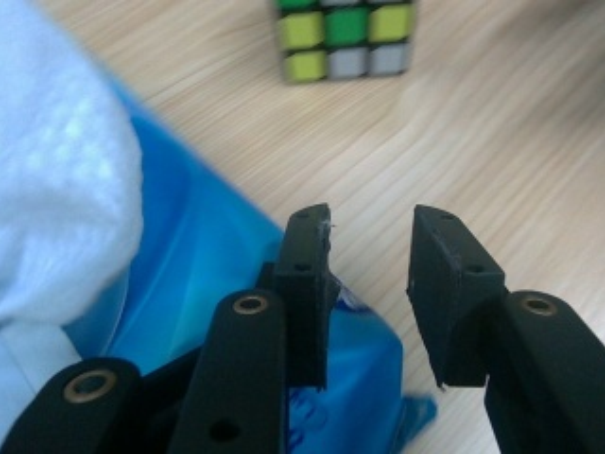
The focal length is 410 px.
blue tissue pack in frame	yes
